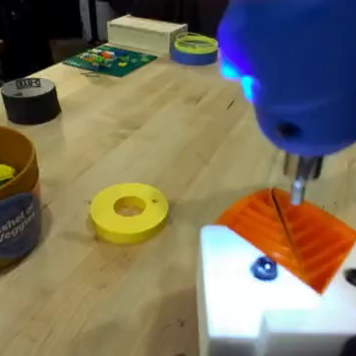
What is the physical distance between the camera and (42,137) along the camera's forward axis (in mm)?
561

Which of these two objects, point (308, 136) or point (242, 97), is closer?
point (308, 136)

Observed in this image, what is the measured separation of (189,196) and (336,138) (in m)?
0.369

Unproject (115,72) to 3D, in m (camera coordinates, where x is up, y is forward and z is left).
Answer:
(0.230, 0.792, 0.137)

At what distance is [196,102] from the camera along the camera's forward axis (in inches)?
27.15

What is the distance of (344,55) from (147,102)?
624 mm

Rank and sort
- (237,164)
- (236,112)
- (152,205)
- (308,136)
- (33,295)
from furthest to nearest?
(236,112) → (237,164) → (152,205) → (33,295) → (308,136)

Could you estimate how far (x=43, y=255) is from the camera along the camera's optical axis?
0.370 m

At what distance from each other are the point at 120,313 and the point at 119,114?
39.9 cm

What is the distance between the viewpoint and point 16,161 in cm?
39.7

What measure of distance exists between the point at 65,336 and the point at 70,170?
0.804 feet

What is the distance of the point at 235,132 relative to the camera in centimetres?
60.0

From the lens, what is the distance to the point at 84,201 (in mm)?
441

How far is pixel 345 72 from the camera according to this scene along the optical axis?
7.7cm

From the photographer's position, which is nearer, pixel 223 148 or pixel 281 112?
pixel 281 112

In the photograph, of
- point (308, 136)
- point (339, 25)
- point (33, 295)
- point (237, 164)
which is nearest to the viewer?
point (339, 25)

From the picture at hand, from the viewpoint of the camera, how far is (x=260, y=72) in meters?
0.086

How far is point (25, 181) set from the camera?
32.1 centimetres

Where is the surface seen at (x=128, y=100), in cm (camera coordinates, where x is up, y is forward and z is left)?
(14.7, 68.5, 9.4)

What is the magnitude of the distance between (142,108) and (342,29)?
60.4cm

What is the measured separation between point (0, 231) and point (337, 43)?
31.7 centimetres

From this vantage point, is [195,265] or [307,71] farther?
[195,265]

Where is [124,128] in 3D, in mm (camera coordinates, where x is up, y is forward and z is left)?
(82, 595, 87)
